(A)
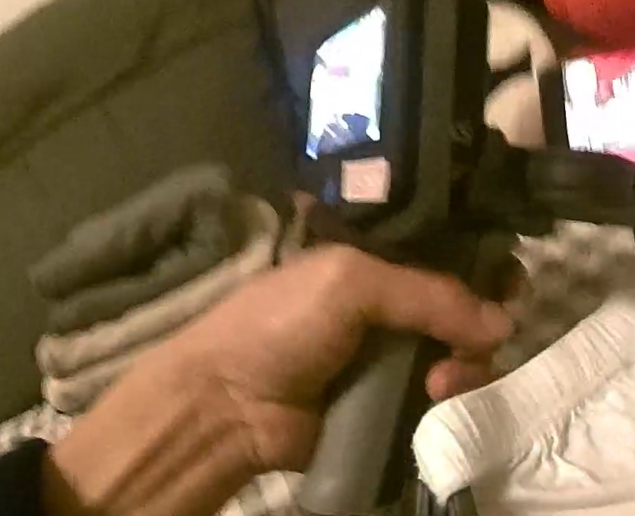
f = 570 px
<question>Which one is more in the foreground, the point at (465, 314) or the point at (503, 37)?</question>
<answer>The point at (465, 314).</answer>
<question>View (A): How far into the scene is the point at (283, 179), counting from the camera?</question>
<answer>595 mm.</answer>
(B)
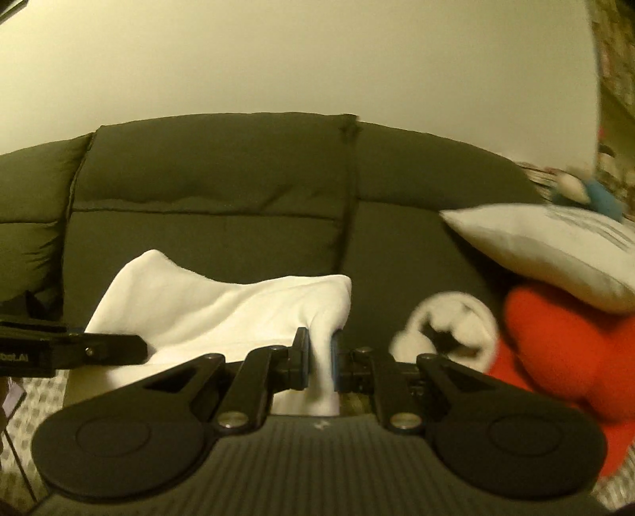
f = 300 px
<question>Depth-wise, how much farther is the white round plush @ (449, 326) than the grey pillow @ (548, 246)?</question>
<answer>137 mm.</answer>
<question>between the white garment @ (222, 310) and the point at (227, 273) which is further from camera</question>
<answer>The point at (227, 273).</answer>
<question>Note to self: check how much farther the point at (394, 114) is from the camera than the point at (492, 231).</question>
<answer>242 mm.</answer>
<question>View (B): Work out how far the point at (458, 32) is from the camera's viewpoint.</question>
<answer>558 mm.</answer>
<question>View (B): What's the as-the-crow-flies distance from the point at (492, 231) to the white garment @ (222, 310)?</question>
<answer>396 mm.</answer>
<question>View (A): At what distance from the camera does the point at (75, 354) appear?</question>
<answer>341 mm.</answer>
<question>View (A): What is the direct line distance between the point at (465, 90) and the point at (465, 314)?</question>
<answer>78 mm.</answer>
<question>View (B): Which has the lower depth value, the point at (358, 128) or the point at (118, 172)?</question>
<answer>The point at (118, 172).</answer>
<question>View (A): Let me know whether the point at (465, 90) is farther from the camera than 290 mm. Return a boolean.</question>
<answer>False</answer>
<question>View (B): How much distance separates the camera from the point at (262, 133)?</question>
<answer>473 mm.</answer>
